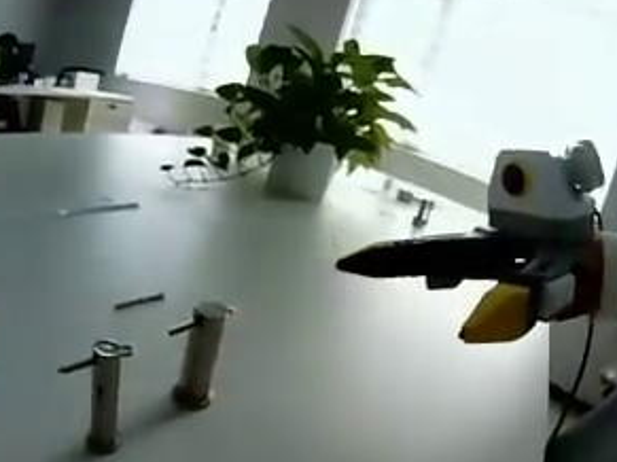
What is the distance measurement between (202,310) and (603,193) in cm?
240.2

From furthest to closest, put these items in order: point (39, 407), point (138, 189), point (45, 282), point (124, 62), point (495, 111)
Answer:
point (124, 62) → point (495, 111) → point (138, 189) → point (45, 282) → point (39, 407)

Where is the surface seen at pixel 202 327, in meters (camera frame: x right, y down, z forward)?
(-0.058, 0.052, 0.238)

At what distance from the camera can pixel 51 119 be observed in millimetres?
3109

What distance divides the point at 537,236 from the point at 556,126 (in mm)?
2291

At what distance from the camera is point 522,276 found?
0.228m

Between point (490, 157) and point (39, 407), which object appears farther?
point (490, 157)

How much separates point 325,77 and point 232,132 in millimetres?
231

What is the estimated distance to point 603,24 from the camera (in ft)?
6.336

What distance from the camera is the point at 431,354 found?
1.383ft

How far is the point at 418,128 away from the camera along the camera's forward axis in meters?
2.553

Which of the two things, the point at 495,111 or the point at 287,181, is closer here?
the point at 287,181

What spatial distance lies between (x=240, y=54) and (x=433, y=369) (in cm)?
323.1

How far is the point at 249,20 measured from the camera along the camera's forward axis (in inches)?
123.39

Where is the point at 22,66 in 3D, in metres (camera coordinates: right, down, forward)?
(-2.271, -1.455, 2.982)

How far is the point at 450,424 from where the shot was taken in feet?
1.024

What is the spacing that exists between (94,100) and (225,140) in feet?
8.686

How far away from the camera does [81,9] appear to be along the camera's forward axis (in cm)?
414.3

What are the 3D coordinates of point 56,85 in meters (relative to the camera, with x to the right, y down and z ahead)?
(-2.063, -1.308, 3.235)

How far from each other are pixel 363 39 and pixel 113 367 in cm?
283.7

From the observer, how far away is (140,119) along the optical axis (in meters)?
3.730

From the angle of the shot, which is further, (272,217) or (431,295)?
(272,217)

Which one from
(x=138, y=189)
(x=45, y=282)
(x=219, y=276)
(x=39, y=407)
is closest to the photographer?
(x=39, y=407)
